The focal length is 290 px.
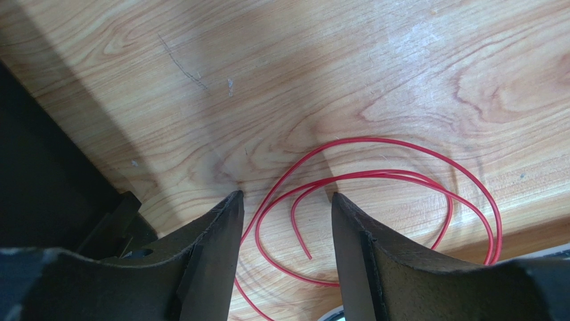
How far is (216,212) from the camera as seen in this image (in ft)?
0.360

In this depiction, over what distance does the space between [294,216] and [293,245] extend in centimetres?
2.3

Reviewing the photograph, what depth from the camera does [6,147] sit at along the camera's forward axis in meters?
0.105

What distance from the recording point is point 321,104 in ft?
0.410

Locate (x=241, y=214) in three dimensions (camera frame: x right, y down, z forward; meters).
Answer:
(-0.023, 0.024, 0.136)

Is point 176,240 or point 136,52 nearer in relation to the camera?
point 176,240

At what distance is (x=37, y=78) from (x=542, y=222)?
0.258m

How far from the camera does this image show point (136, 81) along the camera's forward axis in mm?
121

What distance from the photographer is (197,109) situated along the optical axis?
0.127 meters

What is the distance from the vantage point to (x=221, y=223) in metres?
0.101

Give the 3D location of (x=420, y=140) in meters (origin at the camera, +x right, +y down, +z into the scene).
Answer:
(0.061, -0.010, 0.133)

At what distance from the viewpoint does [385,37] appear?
110mm

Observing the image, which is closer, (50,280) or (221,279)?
(50,280)

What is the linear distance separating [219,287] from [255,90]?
7.7cm

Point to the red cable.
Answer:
(375,142)

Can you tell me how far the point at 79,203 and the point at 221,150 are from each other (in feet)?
0.213

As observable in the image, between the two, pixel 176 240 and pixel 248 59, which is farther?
pixel 248 59

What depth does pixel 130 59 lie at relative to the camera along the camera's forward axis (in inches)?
4.57
